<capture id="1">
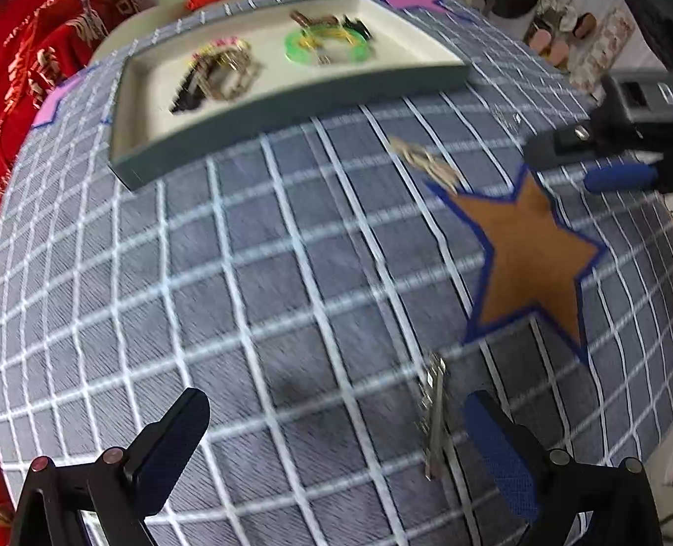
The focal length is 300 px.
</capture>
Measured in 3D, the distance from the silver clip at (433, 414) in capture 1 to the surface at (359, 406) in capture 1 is 37 mm.
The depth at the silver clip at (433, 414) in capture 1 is 131 mm.
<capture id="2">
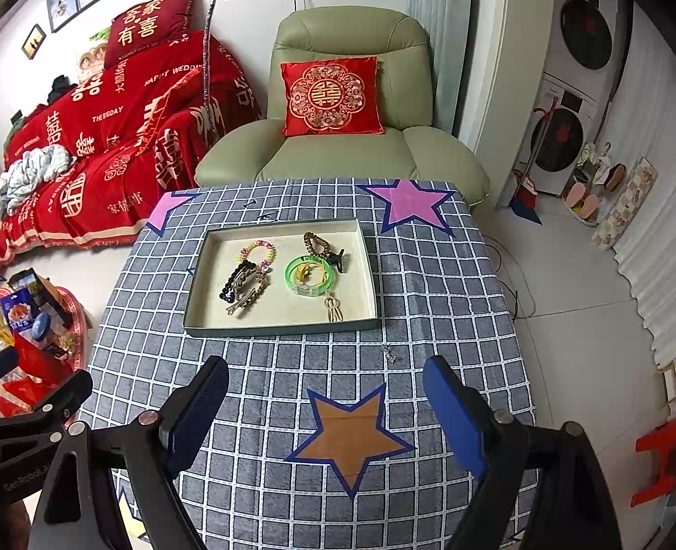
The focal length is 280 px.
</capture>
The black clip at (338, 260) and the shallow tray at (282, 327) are 152 mm apart.
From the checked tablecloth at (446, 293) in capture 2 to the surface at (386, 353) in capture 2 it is 153 mm.
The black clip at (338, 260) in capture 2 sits 467 mm from the camera.
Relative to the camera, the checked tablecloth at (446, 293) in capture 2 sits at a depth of 451 mm.
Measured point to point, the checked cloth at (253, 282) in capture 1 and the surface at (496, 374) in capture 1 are 141 mm apart.
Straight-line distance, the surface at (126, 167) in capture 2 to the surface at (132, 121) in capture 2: 536 mm.
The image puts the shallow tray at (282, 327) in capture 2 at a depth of 382 mm.
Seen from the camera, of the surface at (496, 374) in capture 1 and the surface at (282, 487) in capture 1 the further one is the surface at (496, 374) in capture 1.
